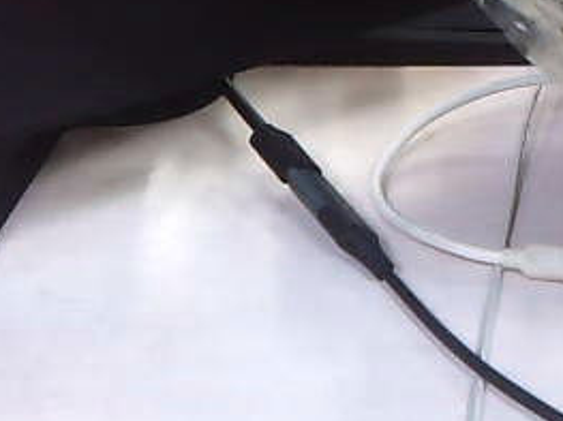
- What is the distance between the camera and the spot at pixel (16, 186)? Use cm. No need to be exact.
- 42 cm.
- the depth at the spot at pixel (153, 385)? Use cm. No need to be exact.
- It's 32 cm away.
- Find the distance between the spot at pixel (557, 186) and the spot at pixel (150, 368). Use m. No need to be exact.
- About 0.18 m.
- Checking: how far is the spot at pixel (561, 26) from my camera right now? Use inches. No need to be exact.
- About 11 in.
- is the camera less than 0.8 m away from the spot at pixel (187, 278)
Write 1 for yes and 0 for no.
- 1
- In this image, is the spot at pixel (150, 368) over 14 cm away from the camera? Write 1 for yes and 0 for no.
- 1
